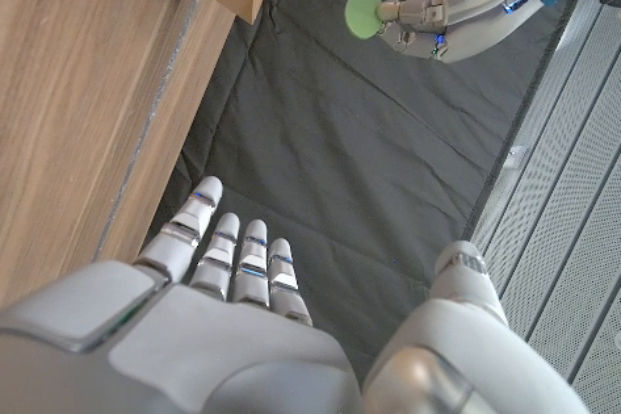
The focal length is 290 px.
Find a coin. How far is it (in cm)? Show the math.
Position in the image: (363, 11)
Edges: (344, 14), (377, 14)
Size in the image = 377 - 344 = 33 px
True size ≈ 3.7 cm
Depth = focal length × true size / size in the image = 290 × 3.7 / 33 = 32.5 cm
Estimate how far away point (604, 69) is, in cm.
154.2
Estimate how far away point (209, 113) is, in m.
0.684
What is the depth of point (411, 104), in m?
0.804
